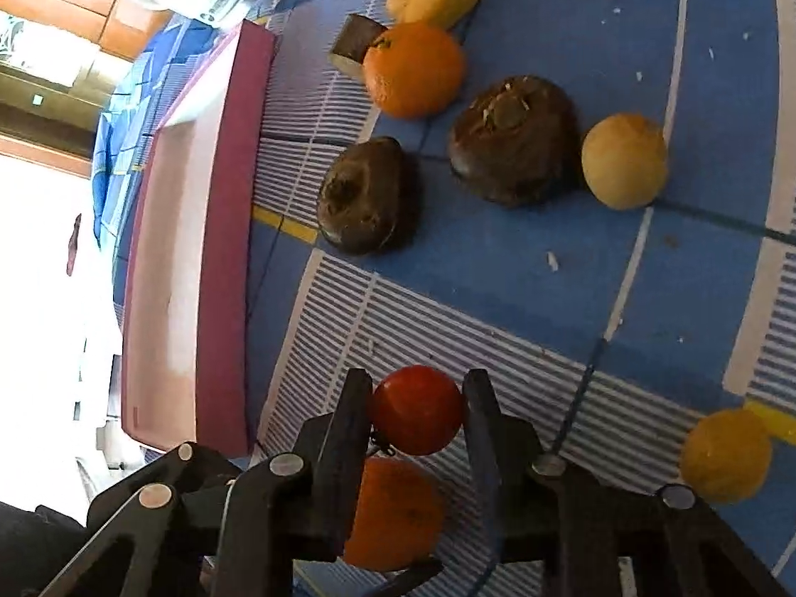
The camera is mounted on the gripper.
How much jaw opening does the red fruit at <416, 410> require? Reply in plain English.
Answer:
Looks like 24mm.
